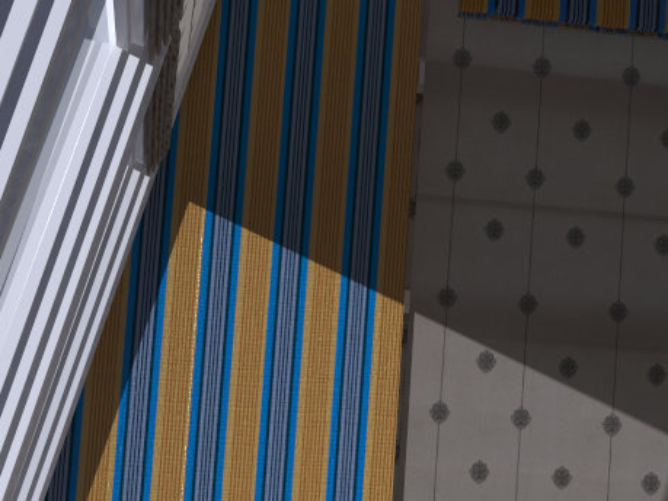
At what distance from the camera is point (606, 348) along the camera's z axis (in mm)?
4872

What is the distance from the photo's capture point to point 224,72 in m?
4.76

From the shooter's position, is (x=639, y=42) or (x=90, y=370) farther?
(x=639, y=42)

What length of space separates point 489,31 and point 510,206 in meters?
0.67

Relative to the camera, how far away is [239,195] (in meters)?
4.71

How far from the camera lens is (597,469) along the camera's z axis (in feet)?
15.8

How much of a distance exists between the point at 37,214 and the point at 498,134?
363 cm

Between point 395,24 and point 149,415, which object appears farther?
point 395,24

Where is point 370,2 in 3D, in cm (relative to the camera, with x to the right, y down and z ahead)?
(13, -92, 488)

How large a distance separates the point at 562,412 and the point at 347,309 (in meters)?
0.90

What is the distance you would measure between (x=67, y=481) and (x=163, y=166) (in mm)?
1177

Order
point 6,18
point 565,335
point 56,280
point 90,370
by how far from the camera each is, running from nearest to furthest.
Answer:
1. point 6,18
2. point 56,280
3. point 90,370
4. point 565,335

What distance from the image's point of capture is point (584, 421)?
482cm

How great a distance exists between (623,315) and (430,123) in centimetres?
103

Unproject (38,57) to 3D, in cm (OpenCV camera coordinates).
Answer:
(-37, -24, 163)

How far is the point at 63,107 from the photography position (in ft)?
67.5

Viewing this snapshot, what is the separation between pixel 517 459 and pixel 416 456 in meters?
0.38

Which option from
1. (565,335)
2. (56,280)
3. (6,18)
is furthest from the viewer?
(565,335)

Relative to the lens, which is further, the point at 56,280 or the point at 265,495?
the point at 265,495

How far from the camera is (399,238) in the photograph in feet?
15.7

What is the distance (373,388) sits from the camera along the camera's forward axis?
4.69m

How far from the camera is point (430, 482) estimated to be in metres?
4.70

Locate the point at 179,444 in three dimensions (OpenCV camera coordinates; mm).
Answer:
(-551, 693, 4560)
